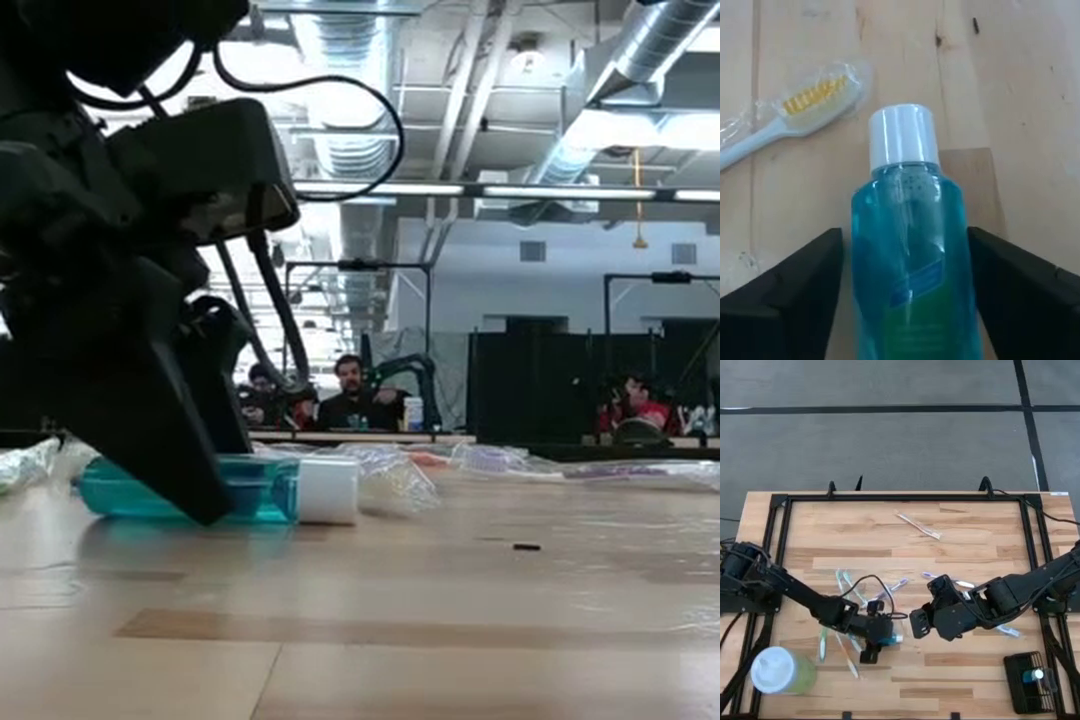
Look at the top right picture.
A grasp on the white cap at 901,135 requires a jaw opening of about 2.1 centimeters.
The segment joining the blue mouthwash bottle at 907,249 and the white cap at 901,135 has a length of 3.5 centimeters.
